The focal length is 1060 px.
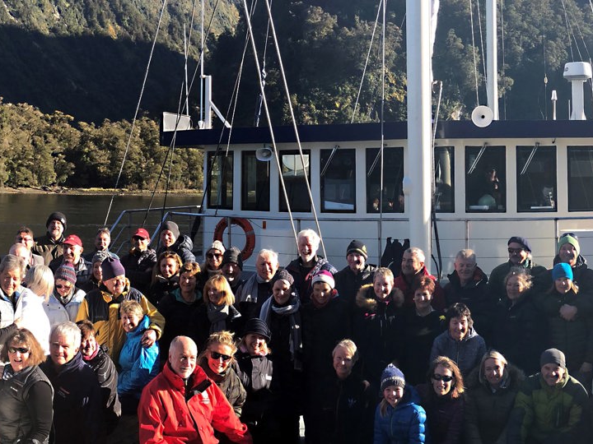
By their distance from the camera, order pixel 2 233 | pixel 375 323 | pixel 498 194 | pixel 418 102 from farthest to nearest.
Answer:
pixel 2 233 → pixel 498 194 → pixel 418 102 → pixel 375 323

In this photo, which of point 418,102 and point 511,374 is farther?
point 418,102

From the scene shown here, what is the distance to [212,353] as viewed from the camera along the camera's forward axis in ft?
15.6

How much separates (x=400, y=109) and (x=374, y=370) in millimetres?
61325

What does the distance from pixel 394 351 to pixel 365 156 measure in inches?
180

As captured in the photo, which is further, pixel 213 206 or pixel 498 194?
pixel 213 206

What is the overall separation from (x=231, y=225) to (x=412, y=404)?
6296 millimetres

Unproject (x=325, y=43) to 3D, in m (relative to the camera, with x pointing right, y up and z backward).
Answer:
(1.91, 11.77, -70.32)

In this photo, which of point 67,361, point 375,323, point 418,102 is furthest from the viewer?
point 418,102

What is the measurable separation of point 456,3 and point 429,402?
236ft

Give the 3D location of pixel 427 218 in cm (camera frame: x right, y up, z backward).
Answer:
(94, 3, -766)

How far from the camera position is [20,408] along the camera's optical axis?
4.57 meters

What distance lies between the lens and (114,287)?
591 cm

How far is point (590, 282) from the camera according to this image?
19.7 ft

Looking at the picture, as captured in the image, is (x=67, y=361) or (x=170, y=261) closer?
(x=67, y=361)

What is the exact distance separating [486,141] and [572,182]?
94cm

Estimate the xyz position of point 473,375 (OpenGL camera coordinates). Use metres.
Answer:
(0.85, -0.73, -5.12)

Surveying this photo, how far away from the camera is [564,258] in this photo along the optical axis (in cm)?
672

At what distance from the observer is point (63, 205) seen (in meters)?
62.5

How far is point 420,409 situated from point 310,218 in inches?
220

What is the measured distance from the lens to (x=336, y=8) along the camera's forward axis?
79.1m

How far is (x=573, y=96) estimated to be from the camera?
12244mm

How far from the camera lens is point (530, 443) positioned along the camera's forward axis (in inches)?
205
